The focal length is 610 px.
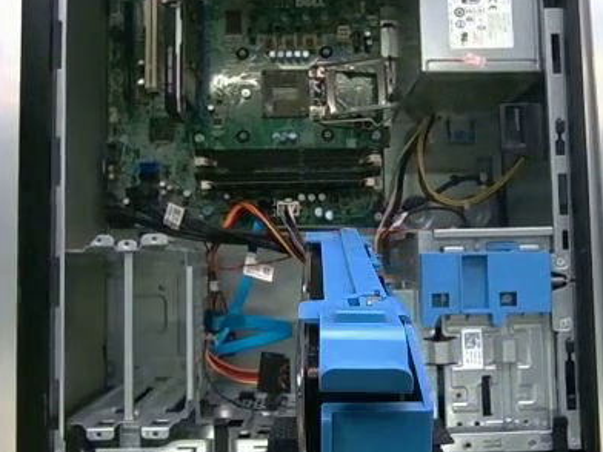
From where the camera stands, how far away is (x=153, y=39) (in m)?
0.526

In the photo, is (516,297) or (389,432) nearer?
(389,432)

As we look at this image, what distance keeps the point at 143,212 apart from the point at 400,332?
0.387 m

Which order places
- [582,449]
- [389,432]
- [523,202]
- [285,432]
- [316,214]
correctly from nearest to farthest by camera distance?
1. [389,432]
2. [285,432]
3. [582,449]
4. [523,202]
5. [316,214]

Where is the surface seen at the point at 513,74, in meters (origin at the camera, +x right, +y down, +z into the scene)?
(0.142, -0.102, 0.405)

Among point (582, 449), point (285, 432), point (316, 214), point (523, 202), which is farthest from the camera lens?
point (316, 214)

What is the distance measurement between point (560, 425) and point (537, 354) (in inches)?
1.76

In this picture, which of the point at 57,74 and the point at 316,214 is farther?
the point at 316,214

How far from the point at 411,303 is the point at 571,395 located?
0.114m

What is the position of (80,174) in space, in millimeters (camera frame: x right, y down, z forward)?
(-156, -37, 433)

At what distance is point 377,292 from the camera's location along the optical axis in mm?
149

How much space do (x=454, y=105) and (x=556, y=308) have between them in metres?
0.186

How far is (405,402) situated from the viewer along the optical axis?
114 millimetres

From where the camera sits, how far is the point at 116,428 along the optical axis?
39.4cm

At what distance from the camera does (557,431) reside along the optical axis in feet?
1.239

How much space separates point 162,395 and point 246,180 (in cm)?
18.7

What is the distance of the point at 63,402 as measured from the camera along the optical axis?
0.382 meters

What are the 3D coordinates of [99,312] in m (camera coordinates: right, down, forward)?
(-0.168, 0.072, 0.513)

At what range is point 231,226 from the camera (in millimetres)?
494

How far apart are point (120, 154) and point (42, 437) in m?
0.250

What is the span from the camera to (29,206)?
38.1 centimetres

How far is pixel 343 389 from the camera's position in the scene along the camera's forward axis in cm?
10.9

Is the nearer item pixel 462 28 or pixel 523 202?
pixel 462 28
